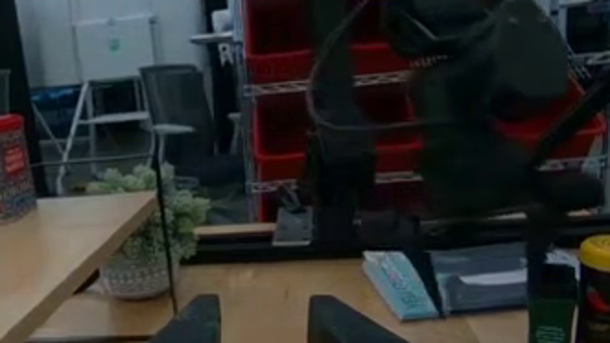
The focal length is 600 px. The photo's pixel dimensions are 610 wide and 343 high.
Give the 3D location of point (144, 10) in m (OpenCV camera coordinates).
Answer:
(-1.186, -1.183, 4.364)

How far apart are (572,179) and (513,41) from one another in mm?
120

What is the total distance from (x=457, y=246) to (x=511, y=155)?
0.295 metres

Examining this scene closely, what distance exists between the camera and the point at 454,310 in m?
0.585

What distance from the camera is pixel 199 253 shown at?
0.764 m

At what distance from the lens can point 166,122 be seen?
3.243 meters

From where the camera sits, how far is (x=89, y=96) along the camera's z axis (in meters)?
4.305

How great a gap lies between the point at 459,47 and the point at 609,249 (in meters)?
0.182

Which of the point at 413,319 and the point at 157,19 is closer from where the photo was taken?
the point at 413,319

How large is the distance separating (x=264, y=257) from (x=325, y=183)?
0.122m

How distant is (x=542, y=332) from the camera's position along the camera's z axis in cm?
43.5

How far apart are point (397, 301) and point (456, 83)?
0.753 feet

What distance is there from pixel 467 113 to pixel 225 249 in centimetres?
39.1

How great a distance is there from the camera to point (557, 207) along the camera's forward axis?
481 millimetres

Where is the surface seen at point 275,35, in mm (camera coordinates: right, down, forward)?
(-113, -473, 2150)

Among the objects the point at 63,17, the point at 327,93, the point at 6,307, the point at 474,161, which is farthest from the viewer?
the point at 63,17

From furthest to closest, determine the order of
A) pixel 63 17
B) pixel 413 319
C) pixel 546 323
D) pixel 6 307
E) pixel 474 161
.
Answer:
pixel 63 17 > pixel 413 319 > pixel 474 161 > pixel 546 323 > pixel 6 307

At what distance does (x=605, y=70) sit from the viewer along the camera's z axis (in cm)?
73.6

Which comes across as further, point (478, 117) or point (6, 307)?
point (478, 117)

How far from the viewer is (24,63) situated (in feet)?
13.884

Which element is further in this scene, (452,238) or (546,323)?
(452,238)

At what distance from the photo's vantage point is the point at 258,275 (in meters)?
0.708

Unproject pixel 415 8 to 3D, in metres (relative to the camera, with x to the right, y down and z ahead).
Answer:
(0.087, -0.132, 0.519)
